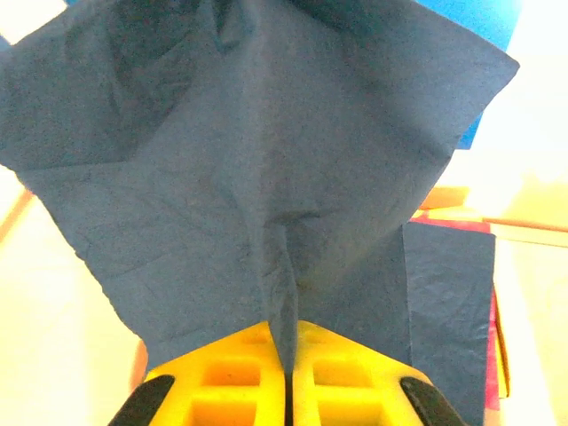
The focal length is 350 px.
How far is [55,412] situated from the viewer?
47.0 centimetres

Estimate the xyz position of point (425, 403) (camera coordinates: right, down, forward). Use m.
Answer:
(0.023, 0.031, 0.056)

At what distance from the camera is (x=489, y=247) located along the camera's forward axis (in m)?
0.389

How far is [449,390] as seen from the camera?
331mm

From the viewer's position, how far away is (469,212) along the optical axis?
0.423m

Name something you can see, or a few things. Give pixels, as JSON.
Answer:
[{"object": "blue napkin", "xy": [266, 178]}]

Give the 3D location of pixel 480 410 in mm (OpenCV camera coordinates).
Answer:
(184, 183, 320)

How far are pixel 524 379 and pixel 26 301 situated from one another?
0.717 m

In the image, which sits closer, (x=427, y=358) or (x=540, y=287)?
(x=427, y=358)

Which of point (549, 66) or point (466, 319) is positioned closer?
point (549, 66)

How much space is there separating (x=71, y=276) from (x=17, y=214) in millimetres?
228

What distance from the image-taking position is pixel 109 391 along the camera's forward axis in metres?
0.468

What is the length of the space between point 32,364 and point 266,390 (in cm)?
61.6

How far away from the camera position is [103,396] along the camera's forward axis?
18.39 inches

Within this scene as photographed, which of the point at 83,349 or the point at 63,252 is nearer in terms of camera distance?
the point at 83,349

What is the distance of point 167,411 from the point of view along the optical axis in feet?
0.177

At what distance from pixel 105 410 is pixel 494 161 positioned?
0.575m

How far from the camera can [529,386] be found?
0.373 meters
